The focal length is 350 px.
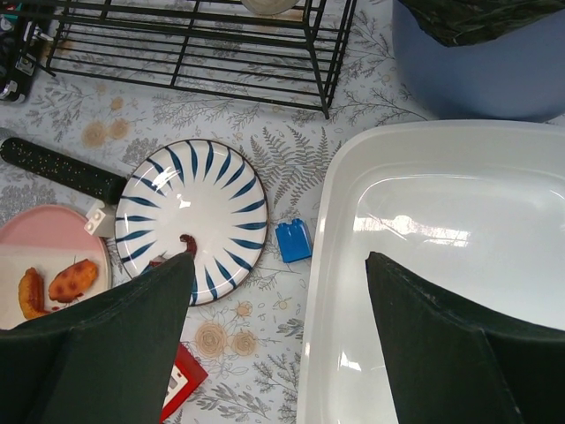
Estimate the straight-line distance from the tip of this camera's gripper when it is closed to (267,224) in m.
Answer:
0.254

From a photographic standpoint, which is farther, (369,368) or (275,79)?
(275,79)

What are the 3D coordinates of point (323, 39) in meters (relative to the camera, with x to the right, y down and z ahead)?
(0.050, -0.215, 0.419)

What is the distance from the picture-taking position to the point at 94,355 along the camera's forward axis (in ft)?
0.236

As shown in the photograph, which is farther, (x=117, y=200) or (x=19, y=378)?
(x=117, y=200)

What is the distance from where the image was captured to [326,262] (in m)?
0.334

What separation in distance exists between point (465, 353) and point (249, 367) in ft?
1.195

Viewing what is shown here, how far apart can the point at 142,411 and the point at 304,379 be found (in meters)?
0.230

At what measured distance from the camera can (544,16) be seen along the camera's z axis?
16.6 centimetres

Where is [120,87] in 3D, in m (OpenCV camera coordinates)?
(-0.230, -0.182, 0.487)

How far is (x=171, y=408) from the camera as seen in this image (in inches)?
15.15

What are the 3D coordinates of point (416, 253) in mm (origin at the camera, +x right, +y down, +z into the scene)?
(142, 41, 369)

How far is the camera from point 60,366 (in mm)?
61

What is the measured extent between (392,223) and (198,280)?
0.766 feet

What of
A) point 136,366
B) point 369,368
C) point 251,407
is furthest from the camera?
point 251,407

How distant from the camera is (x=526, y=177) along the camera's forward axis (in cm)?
35.0

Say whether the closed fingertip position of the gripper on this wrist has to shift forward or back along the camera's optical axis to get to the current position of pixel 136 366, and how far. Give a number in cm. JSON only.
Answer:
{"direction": "back", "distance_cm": 5.7}

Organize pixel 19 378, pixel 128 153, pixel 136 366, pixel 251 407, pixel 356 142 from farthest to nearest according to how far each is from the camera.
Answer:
pixel 128 153 → pixel 251 407 → pixel 356 142 → pixel 136 366 → pixel 19 378

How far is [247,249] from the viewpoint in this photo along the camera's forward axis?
0.405 metres

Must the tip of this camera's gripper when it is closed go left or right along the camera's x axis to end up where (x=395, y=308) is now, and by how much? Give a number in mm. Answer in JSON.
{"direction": "right", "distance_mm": 38}

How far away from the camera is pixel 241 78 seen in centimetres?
44.5

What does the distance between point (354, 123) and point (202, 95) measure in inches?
7.96

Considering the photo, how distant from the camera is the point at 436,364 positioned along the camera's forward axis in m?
0.083

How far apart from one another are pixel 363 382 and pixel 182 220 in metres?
0.279

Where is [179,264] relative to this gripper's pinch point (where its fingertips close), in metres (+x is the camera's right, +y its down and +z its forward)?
(-0.037, -0.001, -0.020)

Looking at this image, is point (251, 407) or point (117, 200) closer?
point (251, 407)

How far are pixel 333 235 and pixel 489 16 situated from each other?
0.223m
